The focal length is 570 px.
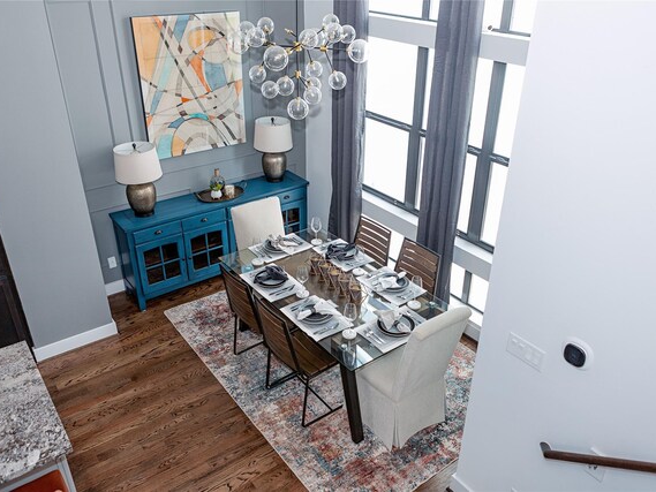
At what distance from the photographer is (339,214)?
6354 mm

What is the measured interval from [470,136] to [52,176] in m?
3.49

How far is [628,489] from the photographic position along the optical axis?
8.86 ft

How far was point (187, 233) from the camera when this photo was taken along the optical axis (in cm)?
585

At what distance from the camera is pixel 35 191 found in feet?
15.1

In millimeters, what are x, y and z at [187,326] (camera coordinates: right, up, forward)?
(-1366, -784, 5596)

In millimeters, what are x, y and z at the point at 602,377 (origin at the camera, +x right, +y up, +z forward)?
(1296, -620, 2690)

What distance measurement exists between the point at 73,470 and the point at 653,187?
13.2 ft

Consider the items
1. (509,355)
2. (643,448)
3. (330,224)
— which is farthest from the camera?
(330,224)

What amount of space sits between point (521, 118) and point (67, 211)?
3753mm

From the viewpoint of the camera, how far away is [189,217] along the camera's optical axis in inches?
229

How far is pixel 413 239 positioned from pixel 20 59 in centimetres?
369

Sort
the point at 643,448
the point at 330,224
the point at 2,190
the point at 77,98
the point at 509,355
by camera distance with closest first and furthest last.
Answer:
the point at 643,448, the point at 509,355, the point at 2,190, the point at 77,98, the point at 330,224

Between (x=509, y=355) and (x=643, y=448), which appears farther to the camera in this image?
(x=509, y=355)

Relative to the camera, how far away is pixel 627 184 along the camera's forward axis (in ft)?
7.75

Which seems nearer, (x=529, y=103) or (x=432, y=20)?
(x=529, y=103)

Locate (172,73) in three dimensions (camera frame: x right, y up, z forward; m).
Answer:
(-1.53, 1.70, 5.68)

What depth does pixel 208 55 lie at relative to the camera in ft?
19.1

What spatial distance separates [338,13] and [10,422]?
4467 millimetres

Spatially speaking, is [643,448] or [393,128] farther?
[393,128]

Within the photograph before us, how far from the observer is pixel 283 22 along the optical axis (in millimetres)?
6207

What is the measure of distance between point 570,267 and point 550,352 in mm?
499

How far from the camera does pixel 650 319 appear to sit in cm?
242
